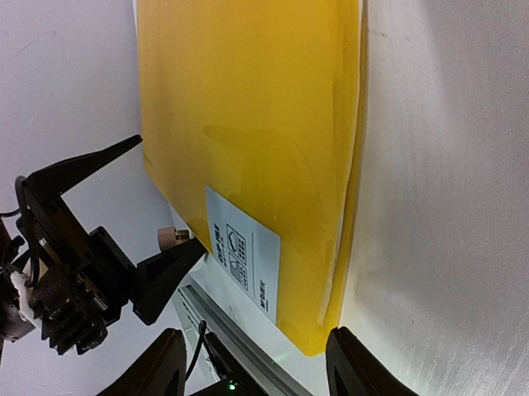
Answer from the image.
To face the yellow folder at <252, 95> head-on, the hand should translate 0 inches left and 3 inches up.
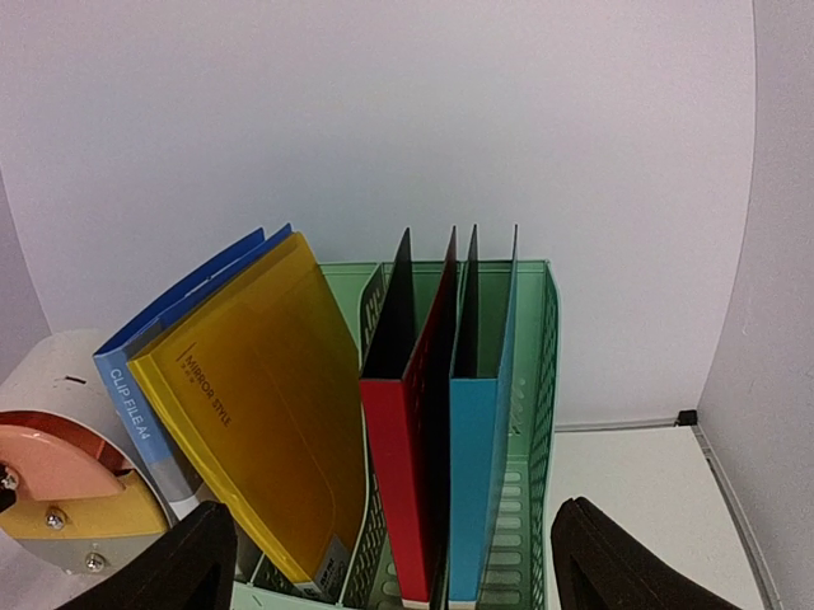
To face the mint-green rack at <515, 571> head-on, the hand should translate 5 inches right and 13 inches down.
